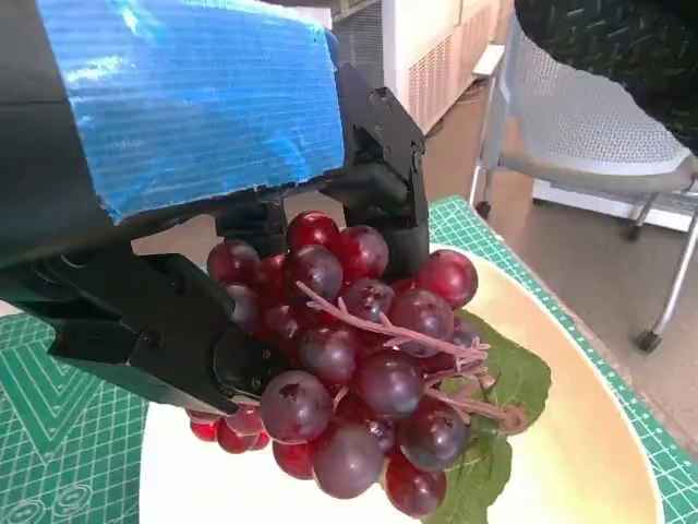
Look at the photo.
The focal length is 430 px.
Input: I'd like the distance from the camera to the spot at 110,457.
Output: 27.0 cm
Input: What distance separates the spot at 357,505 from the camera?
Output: 23.2 cm
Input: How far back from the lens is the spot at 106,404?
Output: 30.1 cm
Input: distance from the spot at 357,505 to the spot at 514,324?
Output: 14.9 cm
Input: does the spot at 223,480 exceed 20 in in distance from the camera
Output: no
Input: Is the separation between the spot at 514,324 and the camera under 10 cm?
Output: no
